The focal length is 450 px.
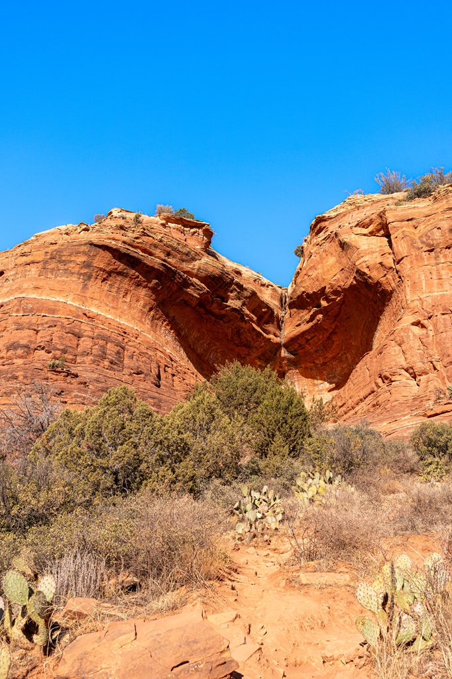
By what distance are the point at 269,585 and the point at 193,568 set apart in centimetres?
101

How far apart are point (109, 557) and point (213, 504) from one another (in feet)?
9.71

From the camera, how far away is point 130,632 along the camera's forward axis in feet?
11.5

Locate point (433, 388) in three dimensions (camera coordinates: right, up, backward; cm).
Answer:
(763, -182, -1669)

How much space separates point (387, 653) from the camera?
3324 mm

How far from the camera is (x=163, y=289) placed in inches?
813

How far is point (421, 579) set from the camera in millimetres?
3670

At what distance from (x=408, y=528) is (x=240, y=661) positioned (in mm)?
3432

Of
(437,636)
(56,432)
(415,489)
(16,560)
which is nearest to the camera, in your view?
(437,636)

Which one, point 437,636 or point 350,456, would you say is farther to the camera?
point 350,456

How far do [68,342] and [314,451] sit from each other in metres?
9.91

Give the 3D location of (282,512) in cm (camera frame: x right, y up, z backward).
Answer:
(94, -292, -762)

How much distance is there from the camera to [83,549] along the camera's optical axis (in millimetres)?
5191

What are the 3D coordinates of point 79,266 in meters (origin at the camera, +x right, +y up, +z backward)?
(-6.18, 3.08, -19.05)

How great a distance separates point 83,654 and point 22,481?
4.31 metres

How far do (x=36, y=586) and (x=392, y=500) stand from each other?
6.14 metres

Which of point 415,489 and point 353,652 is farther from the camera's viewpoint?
point 415,489

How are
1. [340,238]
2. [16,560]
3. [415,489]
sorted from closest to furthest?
[16,560], [415,489], [340,238]

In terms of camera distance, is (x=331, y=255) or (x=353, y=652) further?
(x=331, y=255)

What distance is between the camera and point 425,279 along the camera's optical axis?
19062 mm

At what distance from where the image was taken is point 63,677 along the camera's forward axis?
3.11m

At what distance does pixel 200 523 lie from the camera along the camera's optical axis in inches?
237

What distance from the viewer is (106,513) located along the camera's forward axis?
6461 millimetres
